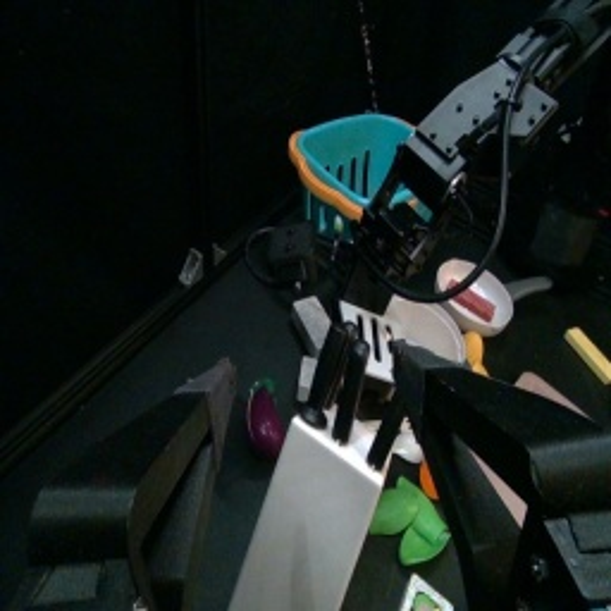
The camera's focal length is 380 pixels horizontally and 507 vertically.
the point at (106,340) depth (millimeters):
409
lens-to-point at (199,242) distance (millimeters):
485
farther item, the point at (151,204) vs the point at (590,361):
point at (590,361)
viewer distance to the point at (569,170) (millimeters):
613
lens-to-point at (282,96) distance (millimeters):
565
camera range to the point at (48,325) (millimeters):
347
